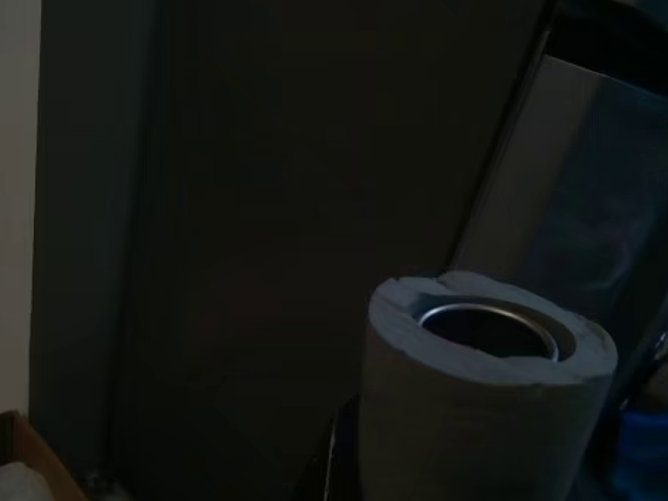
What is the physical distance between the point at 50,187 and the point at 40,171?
24 mm

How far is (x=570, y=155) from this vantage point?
1.325ft

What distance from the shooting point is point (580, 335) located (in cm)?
6.8

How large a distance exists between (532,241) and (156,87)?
1.631 feet

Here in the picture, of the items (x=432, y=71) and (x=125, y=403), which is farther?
(x=125, y=403)

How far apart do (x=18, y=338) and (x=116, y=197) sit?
23.8 cm

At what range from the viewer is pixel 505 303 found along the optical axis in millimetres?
76

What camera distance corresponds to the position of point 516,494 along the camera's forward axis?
0.192 ft

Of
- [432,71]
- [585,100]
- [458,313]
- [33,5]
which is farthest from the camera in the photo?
[33,5]

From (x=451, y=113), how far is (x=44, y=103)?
46.6 centimetres

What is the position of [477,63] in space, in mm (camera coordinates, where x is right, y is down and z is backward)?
(105, -135, -432)

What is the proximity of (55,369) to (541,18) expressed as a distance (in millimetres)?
764

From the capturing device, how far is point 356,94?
0.516m

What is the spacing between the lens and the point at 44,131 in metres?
0.693

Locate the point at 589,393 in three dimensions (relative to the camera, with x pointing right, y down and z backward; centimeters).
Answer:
(2.7, 1.5, -5.9)

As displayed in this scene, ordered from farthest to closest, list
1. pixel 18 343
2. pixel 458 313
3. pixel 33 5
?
1. pixel 18 343
2. pixel 33 5
3. pixel 458 313

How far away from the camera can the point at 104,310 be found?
33.79 inches

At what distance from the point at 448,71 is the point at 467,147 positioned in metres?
0.059

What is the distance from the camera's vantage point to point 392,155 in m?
0.496

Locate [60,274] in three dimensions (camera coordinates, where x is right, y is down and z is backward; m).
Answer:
(-0.348, 0.031, -0.788)

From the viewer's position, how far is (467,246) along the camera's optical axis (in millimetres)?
460

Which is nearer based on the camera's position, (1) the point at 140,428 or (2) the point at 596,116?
(2) the point at 596,116

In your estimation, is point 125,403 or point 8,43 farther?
point 125,403
